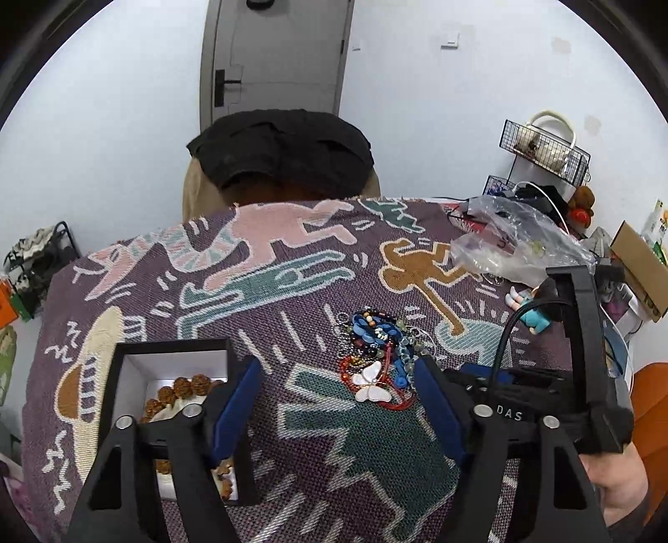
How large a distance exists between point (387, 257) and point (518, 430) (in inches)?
12.67

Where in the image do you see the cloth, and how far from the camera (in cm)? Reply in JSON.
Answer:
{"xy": [292, 293], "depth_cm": 29.7}

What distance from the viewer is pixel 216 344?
0.171 metres

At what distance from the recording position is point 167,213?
53.22 inches

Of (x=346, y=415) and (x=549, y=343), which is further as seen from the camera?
(x=549, y=343)

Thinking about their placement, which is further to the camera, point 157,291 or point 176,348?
point 157,291

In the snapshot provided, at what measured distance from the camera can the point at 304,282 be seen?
312 mm

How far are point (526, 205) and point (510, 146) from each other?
375mm

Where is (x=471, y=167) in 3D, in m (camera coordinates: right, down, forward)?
(0.525, -0.478, 0.814)

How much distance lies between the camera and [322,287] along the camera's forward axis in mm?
310

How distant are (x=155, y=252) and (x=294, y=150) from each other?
42.4cm

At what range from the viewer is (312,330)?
26.2 centimetres

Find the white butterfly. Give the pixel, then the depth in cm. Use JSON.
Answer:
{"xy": [372, 384], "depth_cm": 21.3}

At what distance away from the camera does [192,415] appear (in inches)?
2.78

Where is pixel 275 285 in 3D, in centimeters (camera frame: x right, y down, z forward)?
(-7.3, -0.7, 30.4)

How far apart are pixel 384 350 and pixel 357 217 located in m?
0.282

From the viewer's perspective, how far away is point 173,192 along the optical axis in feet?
4.216

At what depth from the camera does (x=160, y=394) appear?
16.4 centimetres

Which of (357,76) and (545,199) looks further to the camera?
(357,76)

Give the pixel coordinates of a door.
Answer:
(276, 59)
